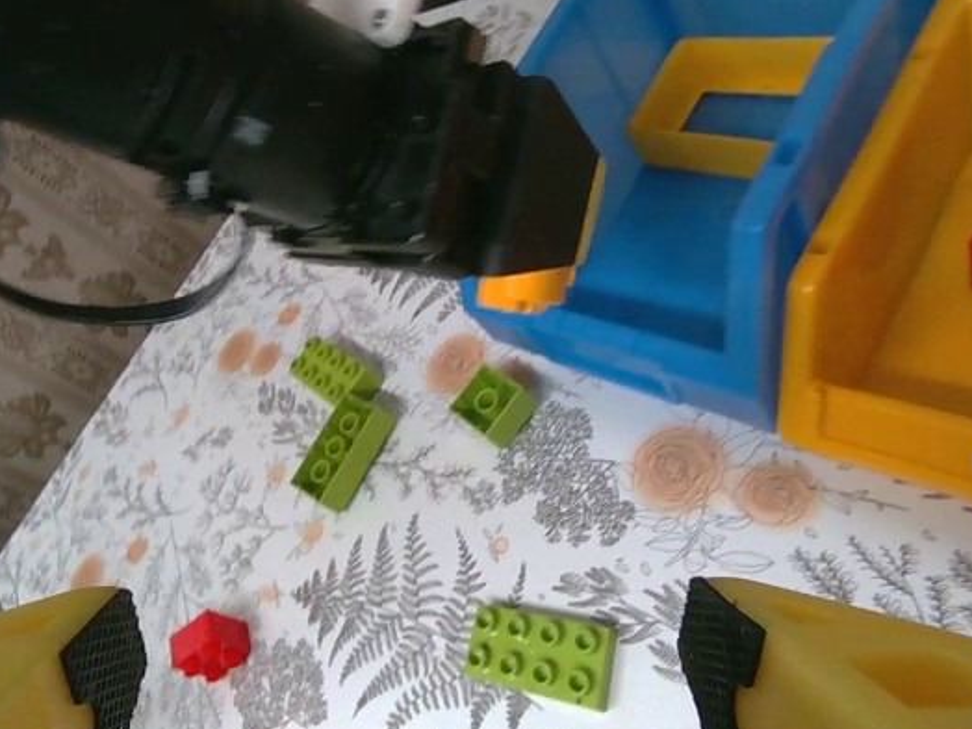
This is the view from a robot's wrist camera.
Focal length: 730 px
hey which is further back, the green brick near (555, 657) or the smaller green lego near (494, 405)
I'd go with the smaller green lego.
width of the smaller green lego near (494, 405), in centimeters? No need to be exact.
Close to 4 centimeters.
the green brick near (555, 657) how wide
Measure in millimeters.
That'd be about 31 millimeters.
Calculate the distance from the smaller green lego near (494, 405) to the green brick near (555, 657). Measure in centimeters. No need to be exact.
Around 12 centimeters, point to point.
